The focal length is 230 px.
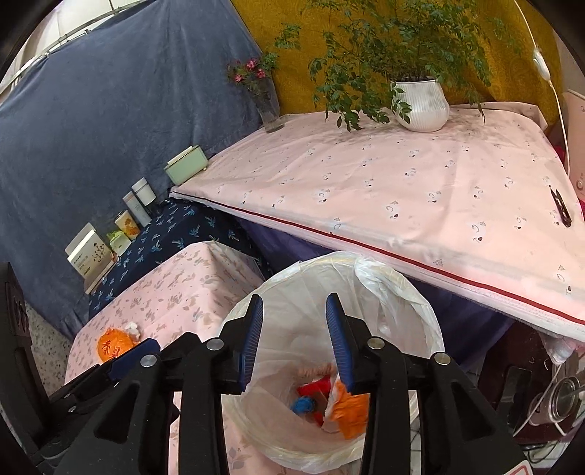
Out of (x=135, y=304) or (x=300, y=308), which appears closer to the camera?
(x=300, y=308)

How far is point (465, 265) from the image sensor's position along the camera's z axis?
0.19 m

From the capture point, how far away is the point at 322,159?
1.704 feet

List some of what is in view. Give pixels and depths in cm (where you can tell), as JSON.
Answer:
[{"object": "black clip", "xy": [561, 206]}, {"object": "orange bag", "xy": [347, 406], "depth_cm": 24.0}, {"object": "bin", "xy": [384, 285], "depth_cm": 25.7}, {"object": "blue strap", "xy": [303, 404], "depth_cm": 31.3}]

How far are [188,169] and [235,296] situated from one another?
2.403 feet

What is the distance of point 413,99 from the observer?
39.7cm

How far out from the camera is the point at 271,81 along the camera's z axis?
0.91m

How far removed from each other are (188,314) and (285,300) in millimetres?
168

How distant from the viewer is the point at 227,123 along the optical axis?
41.55 inches

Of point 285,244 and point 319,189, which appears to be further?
point 285,244

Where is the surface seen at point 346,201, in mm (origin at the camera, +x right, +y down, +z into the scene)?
(82, -69, 345)

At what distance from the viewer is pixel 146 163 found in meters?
0.88

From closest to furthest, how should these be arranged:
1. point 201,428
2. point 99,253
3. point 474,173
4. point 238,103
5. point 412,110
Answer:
point 201,428, point 474,173, point 412,110, point 99,253, point 238,103

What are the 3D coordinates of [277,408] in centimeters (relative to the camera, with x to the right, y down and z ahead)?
(-2.3, 22.5, 25.5)

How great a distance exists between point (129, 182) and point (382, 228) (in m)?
1.11

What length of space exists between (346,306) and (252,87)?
103.6cm

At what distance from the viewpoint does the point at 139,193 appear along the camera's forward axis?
2.924 ft

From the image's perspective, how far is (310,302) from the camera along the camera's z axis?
1.144 feet
